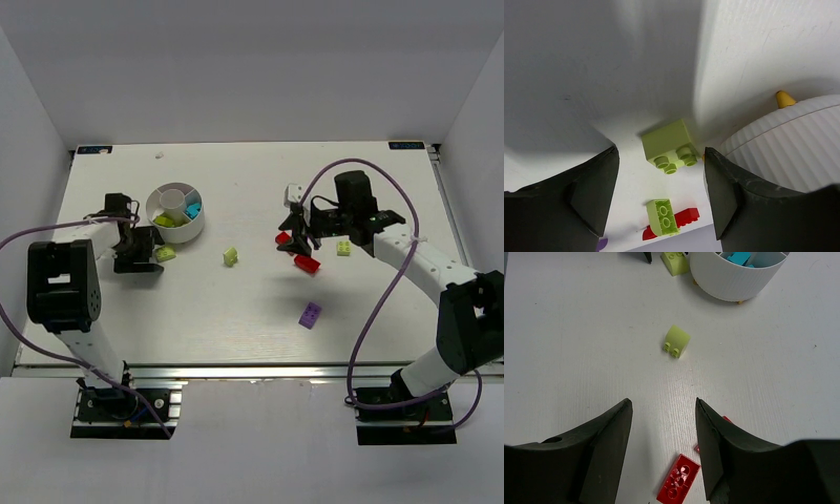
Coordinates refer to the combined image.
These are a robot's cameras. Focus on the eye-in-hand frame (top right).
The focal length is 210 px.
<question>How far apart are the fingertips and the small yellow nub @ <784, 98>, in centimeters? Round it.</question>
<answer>9</answer>
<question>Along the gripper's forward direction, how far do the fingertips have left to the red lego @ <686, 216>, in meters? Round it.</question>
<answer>0.04</answer>
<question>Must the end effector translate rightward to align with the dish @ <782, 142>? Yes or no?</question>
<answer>yes</answer>
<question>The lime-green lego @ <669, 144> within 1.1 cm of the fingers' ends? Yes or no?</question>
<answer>no</answer>
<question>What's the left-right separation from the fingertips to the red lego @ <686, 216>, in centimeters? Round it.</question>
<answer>4 right</answer>
